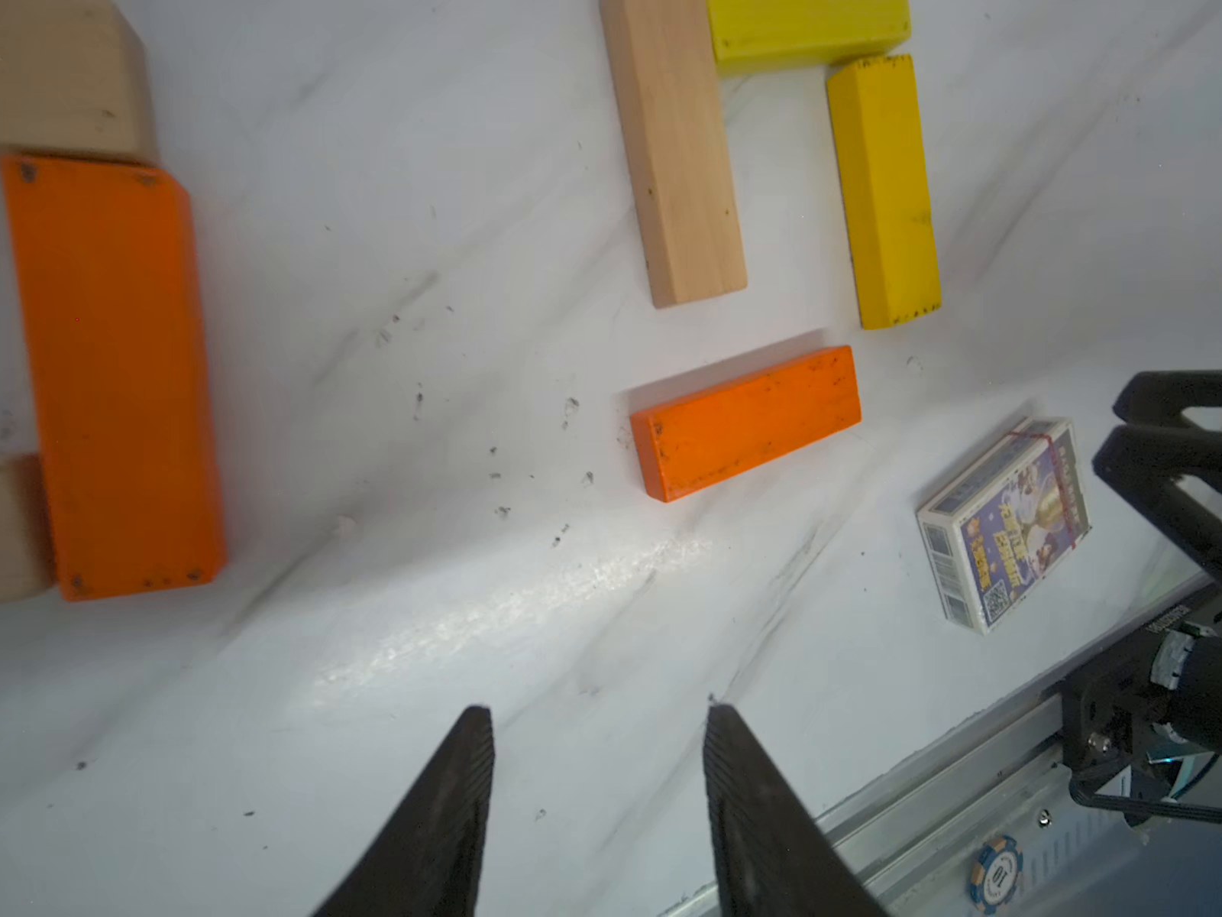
Q1. Need to know the nearer one: the yellow block seen at (870,93) or the orange block seen at (101,221).
A1. The orange block.

Q2. Edge to edge, how wide is the yellow block seen at (870,93)? Roughly is fine.
A2. 33 millimetres.

